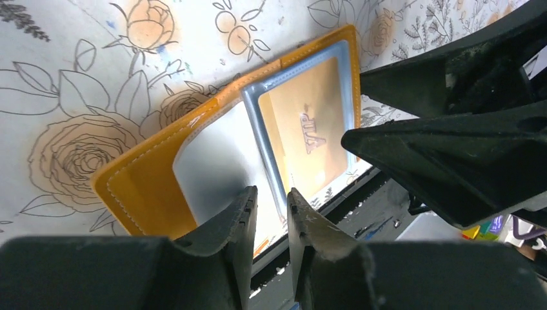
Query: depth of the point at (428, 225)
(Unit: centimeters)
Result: approximately 44.4 centimeters
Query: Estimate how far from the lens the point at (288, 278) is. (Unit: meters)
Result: approximately 0.232 meters
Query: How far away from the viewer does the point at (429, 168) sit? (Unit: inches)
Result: approximately 5.6 inches
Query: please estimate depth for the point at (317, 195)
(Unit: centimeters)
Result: approximately 21.5 centimeters
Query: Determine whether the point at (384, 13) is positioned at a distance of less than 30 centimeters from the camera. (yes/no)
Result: yes
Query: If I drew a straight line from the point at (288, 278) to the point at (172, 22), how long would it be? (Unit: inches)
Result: approximately 8.1 inches
